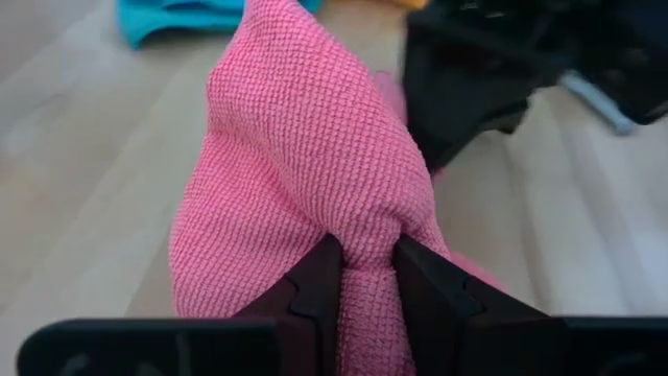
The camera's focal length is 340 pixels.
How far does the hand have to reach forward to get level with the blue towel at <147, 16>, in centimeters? The blue towel at <147, 16> is 18.5 cm ahead.
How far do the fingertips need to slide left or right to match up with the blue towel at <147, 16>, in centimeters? My estimate is 15.3 cm to the left.
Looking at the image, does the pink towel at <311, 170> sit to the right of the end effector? no
